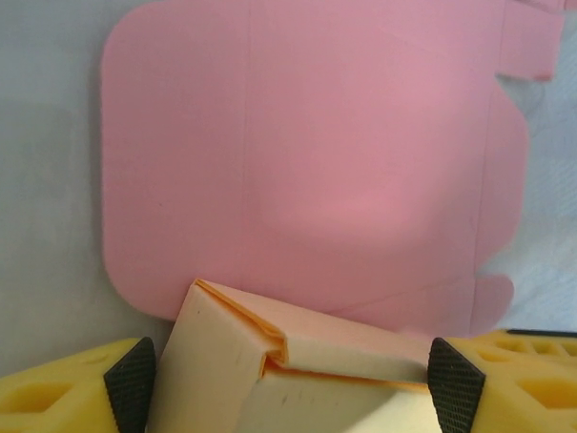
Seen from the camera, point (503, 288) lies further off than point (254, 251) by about 120 mm.
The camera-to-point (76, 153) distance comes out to 82 mm.
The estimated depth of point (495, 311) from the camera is 229 mm.
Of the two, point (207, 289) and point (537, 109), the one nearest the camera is point (207, 289).
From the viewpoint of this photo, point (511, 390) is 64 mm away.
